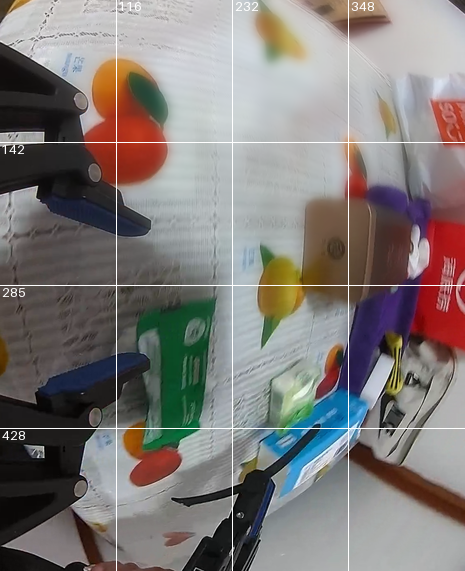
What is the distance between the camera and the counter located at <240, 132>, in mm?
roughly 154 millimeters
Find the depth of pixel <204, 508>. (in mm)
roughly 238 millimeters
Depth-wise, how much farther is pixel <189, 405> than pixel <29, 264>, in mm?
roughly 70 millimeters
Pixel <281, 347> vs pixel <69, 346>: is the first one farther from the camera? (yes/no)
yes
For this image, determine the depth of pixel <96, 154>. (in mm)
roughly 109 millimeters
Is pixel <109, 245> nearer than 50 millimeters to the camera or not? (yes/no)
no
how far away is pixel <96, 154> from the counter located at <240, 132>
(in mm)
roughly 96 millimeters
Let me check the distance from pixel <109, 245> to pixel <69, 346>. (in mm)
roughly 63 millimeters
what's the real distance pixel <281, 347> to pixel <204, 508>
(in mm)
roughly 244 millimeters
